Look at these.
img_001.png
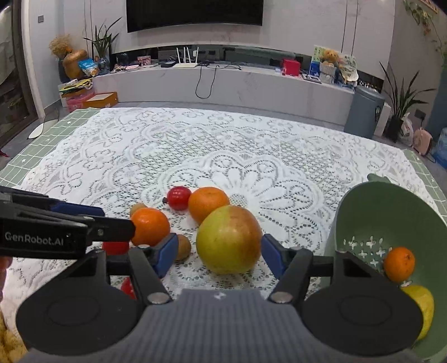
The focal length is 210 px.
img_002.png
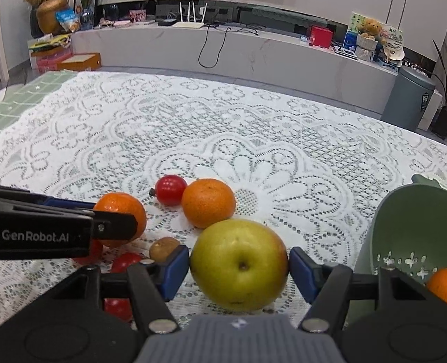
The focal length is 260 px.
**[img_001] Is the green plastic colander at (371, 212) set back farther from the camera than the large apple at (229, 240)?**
yes

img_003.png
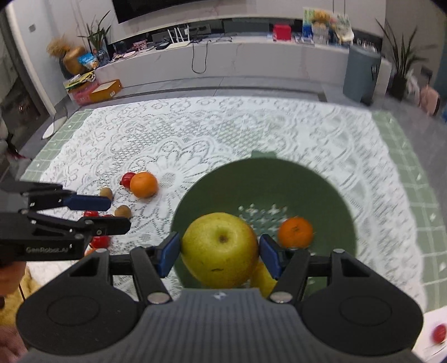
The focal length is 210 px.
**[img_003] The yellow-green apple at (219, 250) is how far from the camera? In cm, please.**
The yellow-green apple at (219, 250) sits about 12.5 centimetres away.

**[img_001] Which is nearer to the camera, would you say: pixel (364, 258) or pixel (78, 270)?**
Pixel (78, 270) is closer.

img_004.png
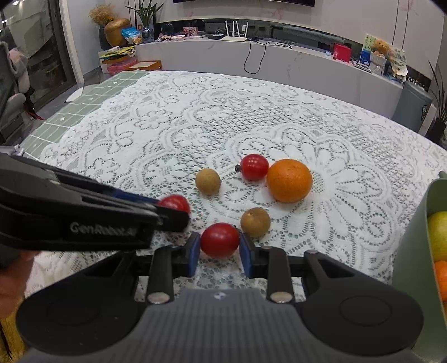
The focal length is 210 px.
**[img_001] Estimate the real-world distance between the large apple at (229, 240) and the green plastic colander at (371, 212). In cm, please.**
roughly 18.0 centimetres

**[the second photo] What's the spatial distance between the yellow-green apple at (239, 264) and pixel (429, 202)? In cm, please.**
They're about 19.3 centimetres apart.

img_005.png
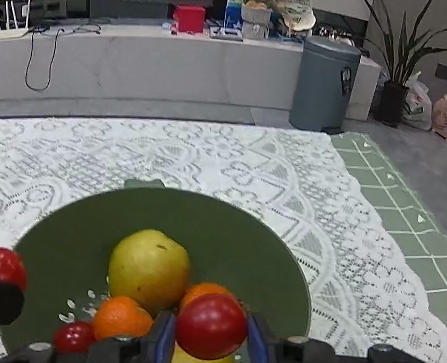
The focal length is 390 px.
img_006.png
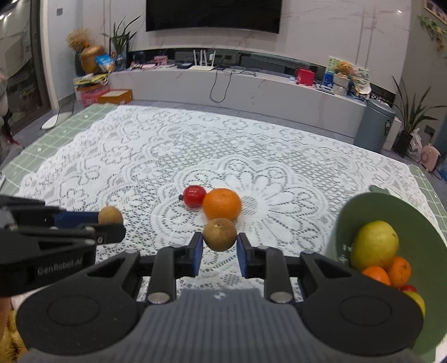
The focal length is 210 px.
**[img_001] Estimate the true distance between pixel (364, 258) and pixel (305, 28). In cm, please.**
181.9 centimetres

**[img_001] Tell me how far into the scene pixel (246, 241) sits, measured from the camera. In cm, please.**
Somewhere near 16.8 centimetres.

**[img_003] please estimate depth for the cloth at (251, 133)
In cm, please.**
Close to 42.4 centimetres.

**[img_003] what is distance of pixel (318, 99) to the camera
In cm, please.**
Estimated at 124.7 centimetres.

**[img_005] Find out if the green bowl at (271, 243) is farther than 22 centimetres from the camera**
yes

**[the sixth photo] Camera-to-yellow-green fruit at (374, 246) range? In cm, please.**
Somewhere near 18.1 centimetres.

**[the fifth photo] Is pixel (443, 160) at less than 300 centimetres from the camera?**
yes

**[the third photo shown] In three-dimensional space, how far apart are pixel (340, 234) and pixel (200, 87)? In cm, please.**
Somewhere around 160.7 centimetres.

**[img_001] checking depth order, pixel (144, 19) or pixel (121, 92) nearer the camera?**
Pixel (144, 19) is closest.

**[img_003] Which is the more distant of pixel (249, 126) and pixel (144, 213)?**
Pixel (249, 126) is farther.

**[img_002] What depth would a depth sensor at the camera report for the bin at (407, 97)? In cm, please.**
Somewhere near 117.7 centimetres.

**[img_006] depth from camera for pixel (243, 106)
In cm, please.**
It's about 162.6 centimetres away.

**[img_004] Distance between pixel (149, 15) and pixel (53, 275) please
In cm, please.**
229.7 centimetres or so.

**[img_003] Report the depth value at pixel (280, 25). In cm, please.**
It's 123.6 centimetres away.

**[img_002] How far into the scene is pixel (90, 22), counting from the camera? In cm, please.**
Looks like 164.9 centimetres.

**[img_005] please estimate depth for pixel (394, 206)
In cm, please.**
Pixel (394, 206) sits about 49.1 centimetres away.

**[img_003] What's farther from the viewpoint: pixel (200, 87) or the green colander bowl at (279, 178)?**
My answer is pixel (200, 87).

